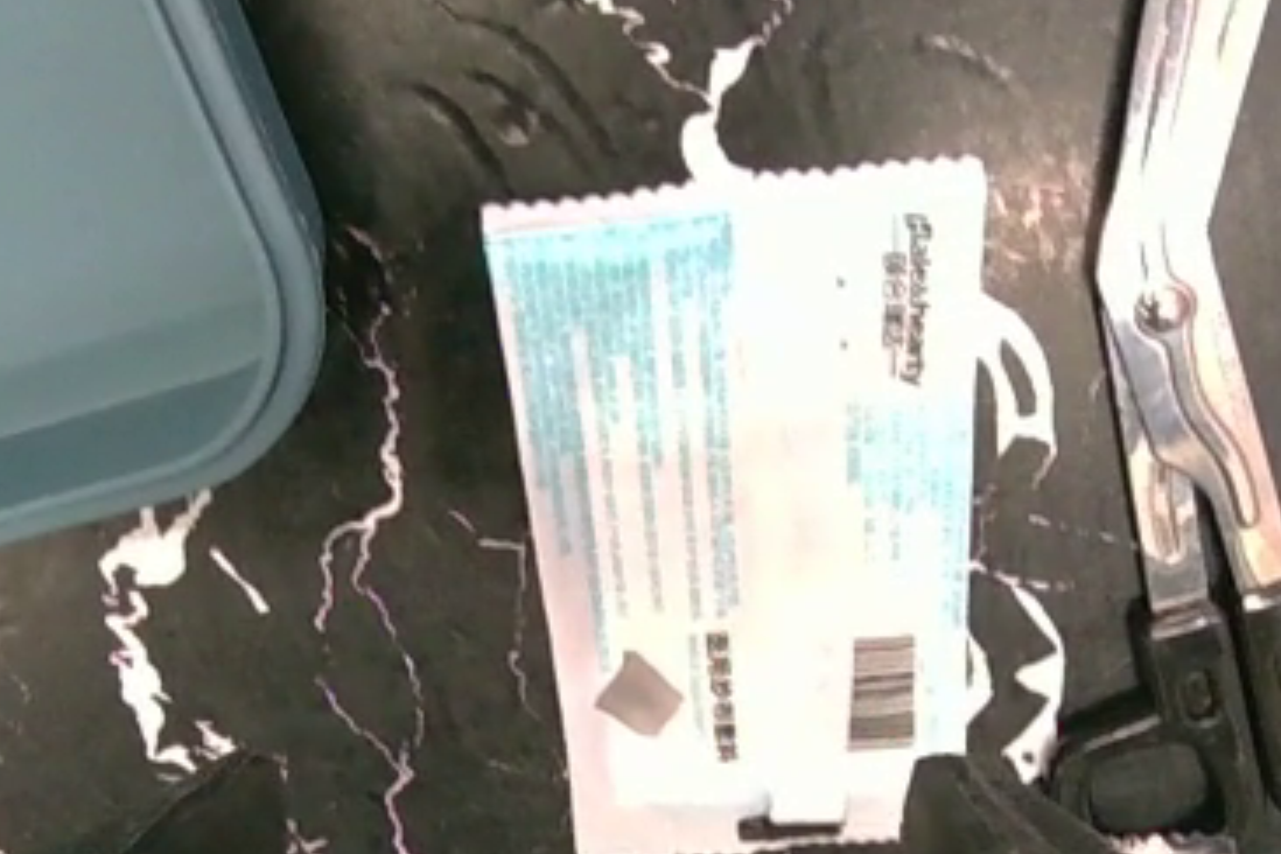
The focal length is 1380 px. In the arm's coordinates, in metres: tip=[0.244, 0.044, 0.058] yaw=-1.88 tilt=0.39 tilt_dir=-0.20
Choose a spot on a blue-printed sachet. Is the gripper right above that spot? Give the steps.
Blue-printed sachet: pixel (743, 505)
Going straight down, the gripper lands at: (614, 594)
Gap right in the image ~ 0.017 m
Gap up in the image ~ 0.012 m
Image right, in the arm's axes = (cos(yaw), sin(yaw)) = (cos(-1.88), sin(-1.88)) = (-0.304, -0.953)
Image up, in the arm's axes = (-sin(yaw), cos(yaw)) = (0.953, -0.304)
Move = gap right * image right + gap up * image up = 0.017 * (-0.304, -0.953) + 0.012 * (0.953, -0.304) = (0.006, -0.020) m
Target = tip + move = (0.244, 0.044) + (0.006, -0.020) = (0.250, 0.024) m
Length of the move = sqrt(0.006**2 + (-0.020)**2) = 0.021 m
Lined up (within 0.02 m)? 0.021 >= 0.02, so no
